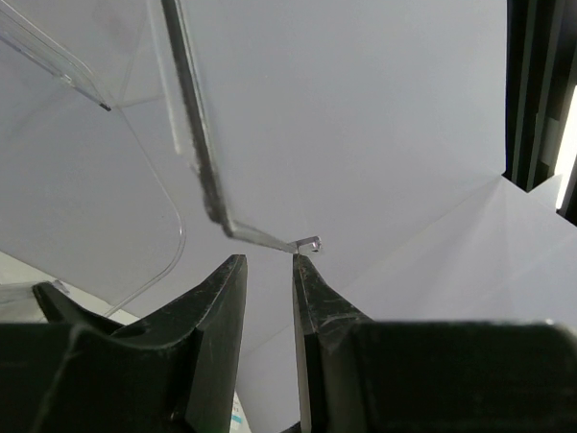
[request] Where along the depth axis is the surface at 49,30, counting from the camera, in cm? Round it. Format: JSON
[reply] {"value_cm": 42}
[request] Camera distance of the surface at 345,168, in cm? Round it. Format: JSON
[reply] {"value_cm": 77}
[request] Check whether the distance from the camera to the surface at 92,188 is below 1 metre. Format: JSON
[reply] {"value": true}
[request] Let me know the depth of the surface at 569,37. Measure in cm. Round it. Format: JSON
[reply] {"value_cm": 204}
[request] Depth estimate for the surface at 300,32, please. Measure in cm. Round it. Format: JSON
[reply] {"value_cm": 55}
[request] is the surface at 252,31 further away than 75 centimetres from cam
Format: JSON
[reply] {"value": false}
